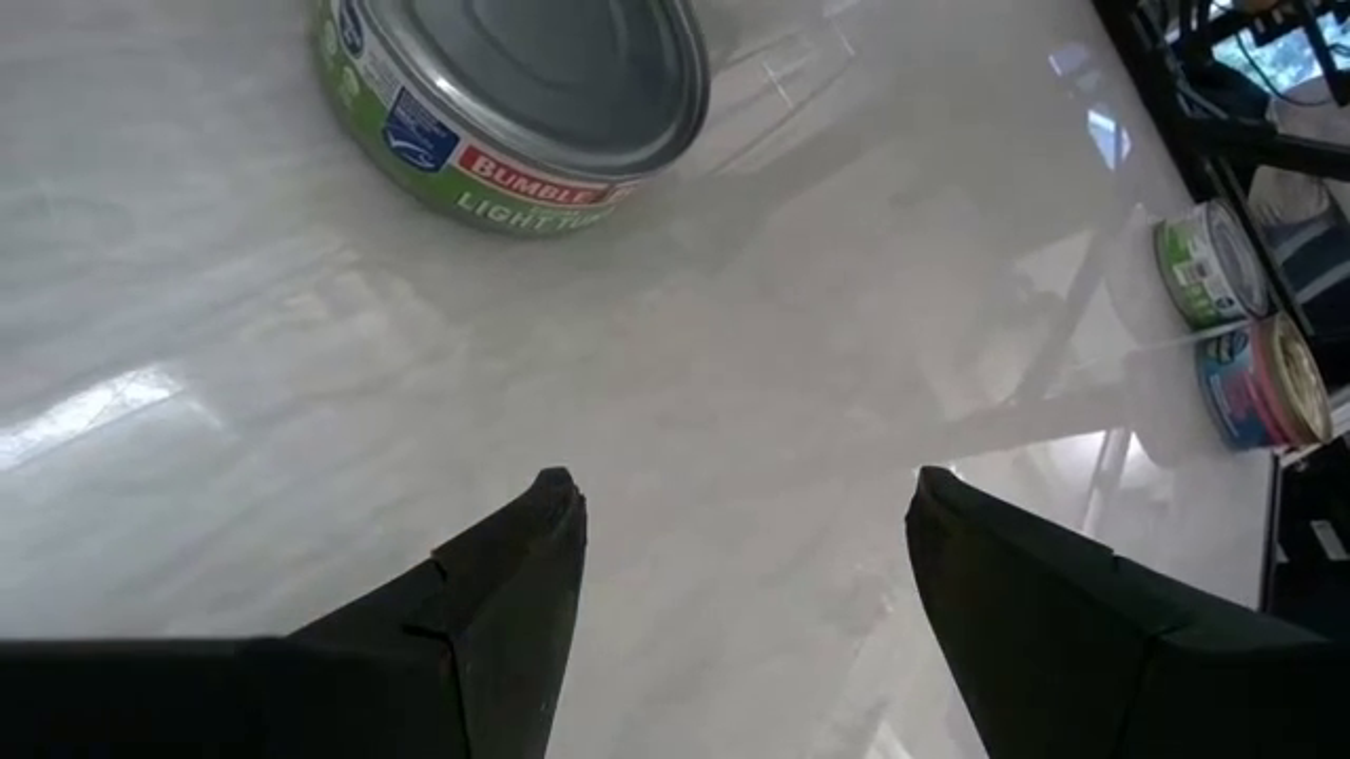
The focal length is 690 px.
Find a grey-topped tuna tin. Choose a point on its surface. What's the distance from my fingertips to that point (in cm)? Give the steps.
Where the fingertips would meet: pixel (744, 505), depth ≈ 11.0 cm
Grey-topped tuna tin: pixel (515, 108), depth ≈ 13.7 cm
Forward = object depth - fingertip depth = 13.7 - 11.0 = 2.7 cm
Right of the fingertips ≈ -4.3 cm
Down from the fingertips ≈ -7.5 cm
Straight-line distance = sqrt(forward^2 + right^2 + down^2) = sqrt(2.7^2 + (-4.3)^2 + (-7.5)^2) = 9.1 cm
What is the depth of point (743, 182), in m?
0.226
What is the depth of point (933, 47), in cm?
34.0
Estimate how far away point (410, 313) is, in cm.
14.8
